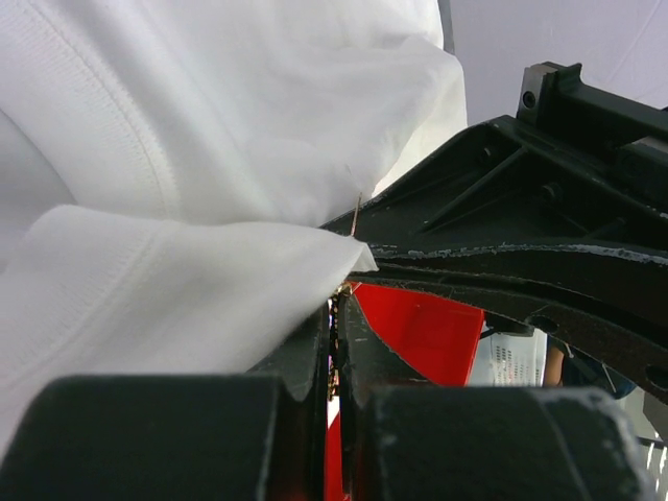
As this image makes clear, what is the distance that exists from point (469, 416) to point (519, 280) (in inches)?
4.28

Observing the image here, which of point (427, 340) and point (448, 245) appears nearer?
point (448, 245)

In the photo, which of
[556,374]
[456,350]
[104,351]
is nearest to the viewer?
[104,351]

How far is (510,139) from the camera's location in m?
0.139

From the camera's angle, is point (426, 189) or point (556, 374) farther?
point (556, 374)

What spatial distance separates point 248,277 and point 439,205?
0.229 feet

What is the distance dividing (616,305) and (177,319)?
12.9cm

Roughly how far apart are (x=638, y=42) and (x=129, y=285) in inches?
28.18

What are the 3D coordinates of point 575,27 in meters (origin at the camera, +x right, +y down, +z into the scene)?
(0.339, -0.323, 0.581)

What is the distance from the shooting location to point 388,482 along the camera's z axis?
1.15 inches

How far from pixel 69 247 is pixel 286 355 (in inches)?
3.33

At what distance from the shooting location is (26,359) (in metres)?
0.115

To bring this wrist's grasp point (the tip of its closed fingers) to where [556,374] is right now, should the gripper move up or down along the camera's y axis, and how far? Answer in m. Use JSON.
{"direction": "down", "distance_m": 0.433}

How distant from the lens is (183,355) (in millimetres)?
117

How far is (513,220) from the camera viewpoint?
13.0 centimetres

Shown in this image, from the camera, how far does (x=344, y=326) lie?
0.361 ft

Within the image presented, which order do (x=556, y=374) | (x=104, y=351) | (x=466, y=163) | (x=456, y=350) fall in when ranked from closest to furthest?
(x=104, y=351) → (x=466, y=163) → (x=456, y=350) → (x=556, y=374)

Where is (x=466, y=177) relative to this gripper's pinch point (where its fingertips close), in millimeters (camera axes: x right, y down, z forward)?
(48, -46, 2)

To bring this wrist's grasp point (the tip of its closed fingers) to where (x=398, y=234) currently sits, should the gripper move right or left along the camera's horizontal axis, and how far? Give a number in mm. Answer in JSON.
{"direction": "right", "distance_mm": 21}

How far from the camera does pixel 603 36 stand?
0.574 metres

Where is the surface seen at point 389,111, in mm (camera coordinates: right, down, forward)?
(31, -88, 255)

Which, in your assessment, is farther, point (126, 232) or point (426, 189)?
point (426, 189)

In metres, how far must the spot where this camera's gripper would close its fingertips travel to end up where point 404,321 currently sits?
0.319

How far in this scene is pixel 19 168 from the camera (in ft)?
0.459

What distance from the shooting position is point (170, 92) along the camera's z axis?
0.537 ft

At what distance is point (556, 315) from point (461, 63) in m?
0.641

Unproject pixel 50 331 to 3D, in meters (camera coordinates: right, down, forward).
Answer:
(-0.085, 0.023, 0.118)
